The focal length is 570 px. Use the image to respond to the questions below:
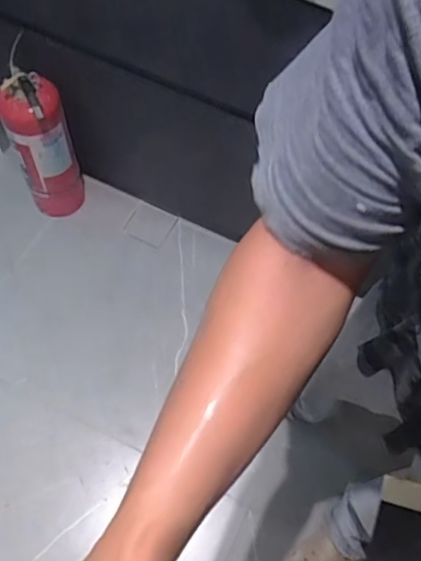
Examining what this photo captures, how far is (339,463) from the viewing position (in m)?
1.304

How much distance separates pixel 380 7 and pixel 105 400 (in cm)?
123.5

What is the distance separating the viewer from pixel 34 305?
153.4 centimetres

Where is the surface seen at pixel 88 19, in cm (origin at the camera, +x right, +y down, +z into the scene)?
(-24.3, -52.3, 114.3)

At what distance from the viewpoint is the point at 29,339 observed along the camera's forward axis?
58.49 inches

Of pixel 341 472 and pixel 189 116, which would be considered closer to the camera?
pixel 341 472

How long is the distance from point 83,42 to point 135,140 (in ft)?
1.312

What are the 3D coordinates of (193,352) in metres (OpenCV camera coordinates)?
(-0.011, 0.048, 0.381)

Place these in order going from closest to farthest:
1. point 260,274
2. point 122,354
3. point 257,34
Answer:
point 260,274, point 257,34, point 122,354

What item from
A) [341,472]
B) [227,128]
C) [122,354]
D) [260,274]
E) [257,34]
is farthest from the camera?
[227,128]

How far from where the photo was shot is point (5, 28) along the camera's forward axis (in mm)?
1340

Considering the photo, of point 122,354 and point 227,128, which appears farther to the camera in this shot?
point 227,128

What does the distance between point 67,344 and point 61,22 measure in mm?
758

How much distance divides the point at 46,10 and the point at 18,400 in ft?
2.877

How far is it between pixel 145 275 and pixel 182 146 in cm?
37.7

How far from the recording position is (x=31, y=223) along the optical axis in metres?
1.628

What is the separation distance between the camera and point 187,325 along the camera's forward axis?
4.766 ft

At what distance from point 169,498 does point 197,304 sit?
3.810 ft

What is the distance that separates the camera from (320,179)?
0.331 metres

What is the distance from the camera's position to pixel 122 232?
5.343ft

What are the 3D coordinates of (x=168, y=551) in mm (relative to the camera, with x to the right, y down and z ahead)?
(-23, 150, 315)

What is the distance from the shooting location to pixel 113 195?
1.661m

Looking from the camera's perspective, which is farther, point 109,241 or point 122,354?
point 109,241
